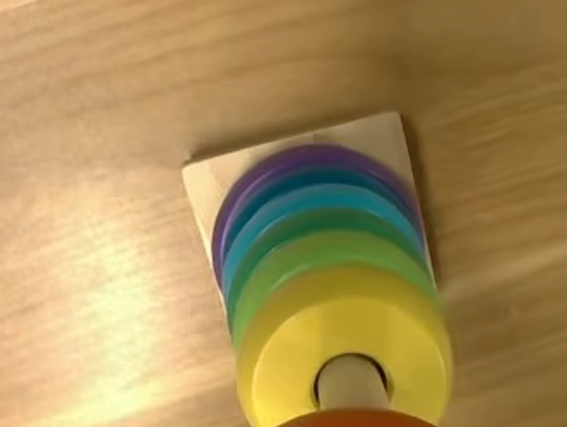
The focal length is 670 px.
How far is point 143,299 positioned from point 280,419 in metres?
0.15

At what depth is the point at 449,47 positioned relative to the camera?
264 mm

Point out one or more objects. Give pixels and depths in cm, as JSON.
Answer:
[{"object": "peg", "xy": [353, 384], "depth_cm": 13.3}]

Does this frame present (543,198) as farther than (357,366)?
Yes

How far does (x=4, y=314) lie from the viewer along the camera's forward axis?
0.932 ft

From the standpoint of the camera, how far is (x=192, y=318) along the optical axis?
0.935 ft

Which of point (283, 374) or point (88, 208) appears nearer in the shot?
point (283, 374)

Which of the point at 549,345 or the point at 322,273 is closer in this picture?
the point at 322,273

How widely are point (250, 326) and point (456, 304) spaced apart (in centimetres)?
16.1

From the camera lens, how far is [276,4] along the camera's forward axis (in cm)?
26.0

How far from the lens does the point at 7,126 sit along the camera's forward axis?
269 mm

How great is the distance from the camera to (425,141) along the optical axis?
27.1cm

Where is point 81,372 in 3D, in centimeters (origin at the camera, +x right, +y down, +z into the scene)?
(-8.6, 6.8, 29.0)

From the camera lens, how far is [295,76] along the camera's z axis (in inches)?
10.46

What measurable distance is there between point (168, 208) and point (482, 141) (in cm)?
13.0

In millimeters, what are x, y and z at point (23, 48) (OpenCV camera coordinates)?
(-95, -60, 263)

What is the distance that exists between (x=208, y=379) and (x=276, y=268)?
0.478 ft

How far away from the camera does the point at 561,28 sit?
0.26 m
